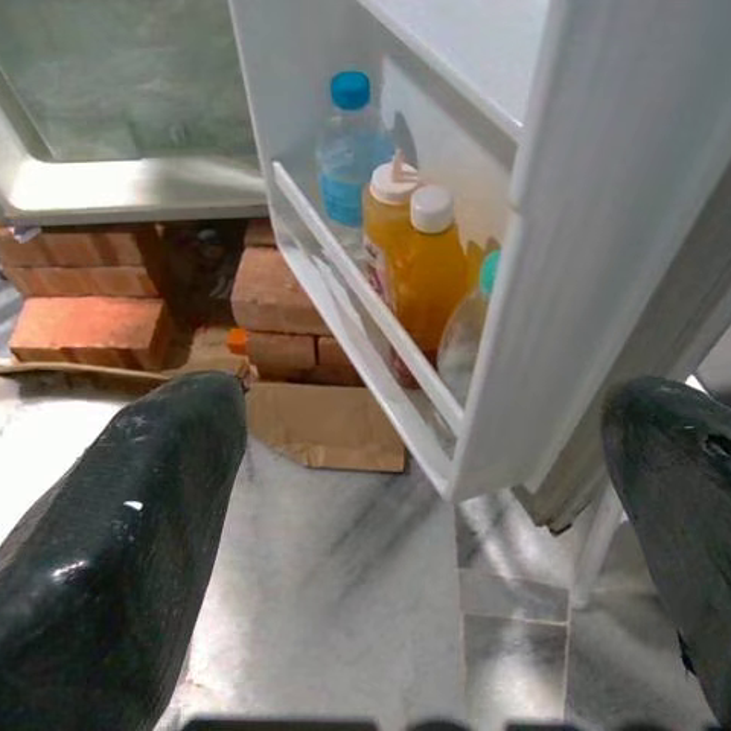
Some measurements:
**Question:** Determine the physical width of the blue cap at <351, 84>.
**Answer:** 28 millimeters.

